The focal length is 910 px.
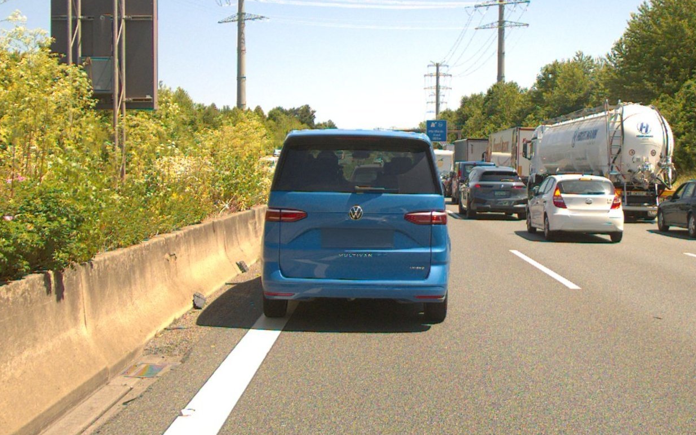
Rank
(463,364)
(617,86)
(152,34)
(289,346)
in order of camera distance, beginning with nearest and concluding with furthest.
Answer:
(463,364), (289,346), (152,34), (617,86)

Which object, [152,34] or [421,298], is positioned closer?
[421,298]

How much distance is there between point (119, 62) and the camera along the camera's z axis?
10801 millimetres

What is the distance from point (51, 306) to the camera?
6196 mm

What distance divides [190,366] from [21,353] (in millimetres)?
1748

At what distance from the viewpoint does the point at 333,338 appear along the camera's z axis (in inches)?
323

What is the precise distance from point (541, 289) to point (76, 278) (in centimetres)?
679

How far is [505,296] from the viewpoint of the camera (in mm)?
11287

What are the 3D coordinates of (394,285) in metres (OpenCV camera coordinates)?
(0.43, 0.61, 8.51)

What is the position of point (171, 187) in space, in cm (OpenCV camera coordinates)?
(-222, -36, 1158)

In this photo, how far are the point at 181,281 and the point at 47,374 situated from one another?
13.2 ft

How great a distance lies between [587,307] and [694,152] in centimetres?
5000

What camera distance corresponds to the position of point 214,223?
12.1m

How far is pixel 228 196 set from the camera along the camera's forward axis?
1468cm

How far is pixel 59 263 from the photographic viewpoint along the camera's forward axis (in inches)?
245

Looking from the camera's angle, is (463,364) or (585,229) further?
(585,229)

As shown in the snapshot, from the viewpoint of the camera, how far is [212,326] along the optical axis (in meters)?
8.81

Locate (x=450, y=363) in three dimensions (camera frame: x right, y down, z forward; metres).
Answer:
(0.80, 1.08, 7.09)

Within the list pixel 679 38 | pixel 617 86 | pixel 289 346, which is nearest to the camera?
pixel 289 346

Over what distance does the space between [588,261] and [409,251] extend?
806cm

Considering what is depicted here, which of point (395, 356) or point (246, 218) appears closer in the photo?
point (395, 356)

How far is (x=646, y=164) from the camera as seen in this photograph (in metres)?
29.2

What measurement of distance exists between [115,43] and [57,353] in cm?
561
